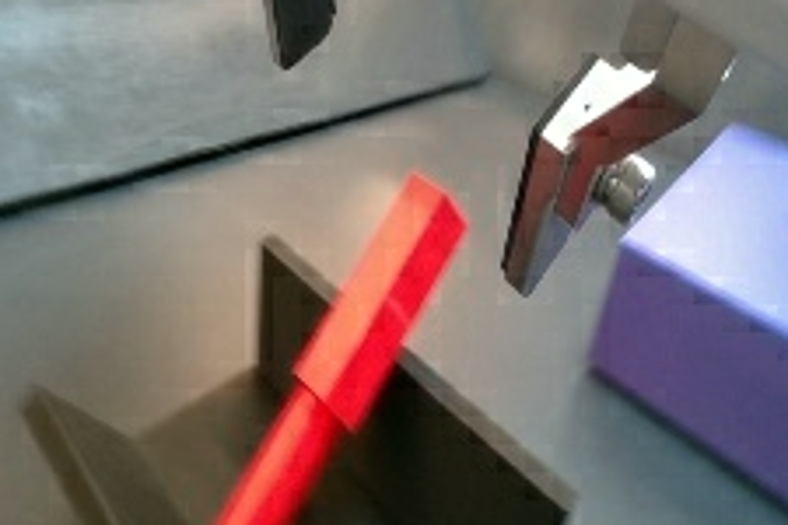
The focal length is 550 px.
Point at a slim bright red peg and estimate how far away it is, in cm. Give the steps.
Position in the image: (344, 369)
Endpoints: (299, 380), (365, 414)
Size in the image = sqrt((365 - 299)^2 + (414 - 380)^2) = 74 px
Physical size: about 1.9 cm
Depth = focal length * physical size / size in the image = 550 * 1.9 / 74 = 14.1 cm
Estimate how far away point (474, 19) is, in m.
0.591
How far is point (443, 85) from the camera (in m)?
0.528
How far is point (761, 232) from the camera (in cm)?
26.3
